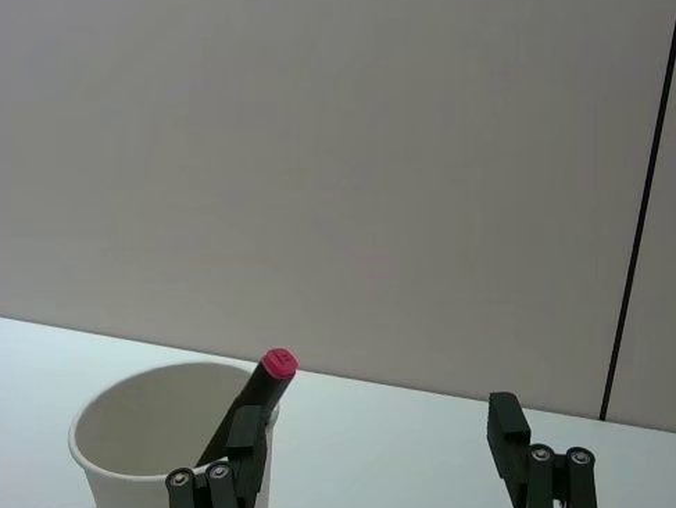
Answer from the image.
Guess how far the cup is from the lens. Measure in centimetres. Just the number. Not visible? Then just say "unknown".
21.7

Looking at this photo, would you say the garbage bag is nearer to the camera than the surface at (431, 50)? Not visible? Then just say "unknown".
unknown

